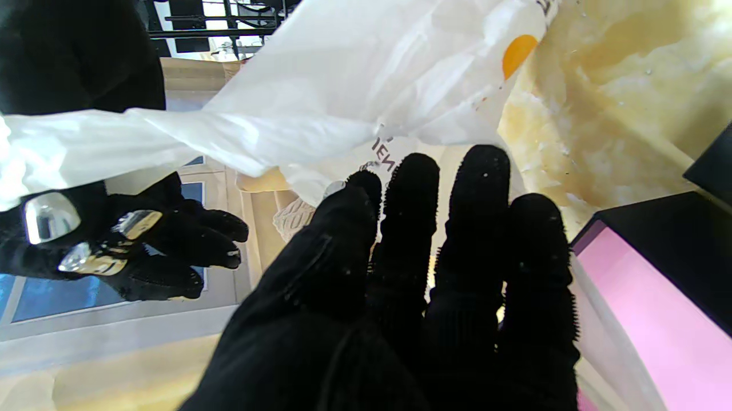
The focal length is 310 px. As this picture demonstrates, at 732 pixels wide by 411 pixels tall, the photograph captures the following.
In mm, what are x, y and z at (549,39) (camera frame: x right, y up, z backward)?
(141, 129, -234)

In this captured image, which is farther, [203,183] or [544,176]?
[203,183]

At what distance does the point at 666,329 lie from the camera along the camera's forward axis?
188 mm

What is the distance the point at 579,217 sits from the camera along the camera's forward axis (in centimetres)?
23.1

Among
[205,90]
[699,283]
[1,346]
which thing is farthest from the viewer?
[205,90]

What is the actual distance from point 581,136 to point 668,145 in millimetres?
53

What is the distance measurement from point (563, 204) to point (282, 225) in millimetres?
427

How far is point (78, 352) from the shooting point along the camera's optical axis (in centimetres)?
36.8

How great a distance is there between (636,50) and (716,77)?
0.145ft

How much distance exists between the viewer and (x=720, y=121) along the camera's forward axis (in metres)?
0.152

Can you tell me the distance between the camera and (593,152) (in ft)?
0.705

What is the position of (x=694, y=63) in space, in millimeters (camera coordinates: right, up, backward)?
(172, 77, -158)

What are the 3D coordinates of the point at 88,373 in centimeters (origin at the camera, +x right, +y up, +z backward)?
(-31.7, -18.8, -35.6)

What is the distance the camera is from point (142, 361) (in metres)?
0.373

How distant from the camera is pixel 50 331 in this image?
14.83 inches

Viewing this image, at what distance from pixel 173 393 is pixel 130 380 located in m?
0.052

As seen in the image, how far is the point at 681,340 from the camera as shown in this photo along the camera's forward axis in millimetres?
180

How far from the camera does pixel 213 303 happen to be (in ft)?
1.421

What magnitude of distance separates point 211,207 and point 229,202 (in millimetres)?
30

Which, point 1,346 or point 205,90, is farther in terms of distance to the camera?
point 205,90

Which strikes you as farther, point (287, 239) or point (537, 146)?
point (287, 239)

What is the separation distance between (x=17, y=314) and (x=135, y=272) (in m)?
0.373

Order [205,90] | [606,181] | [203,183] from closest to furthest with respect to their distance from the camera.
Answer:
[606,181] < [203,183] < [205,90]
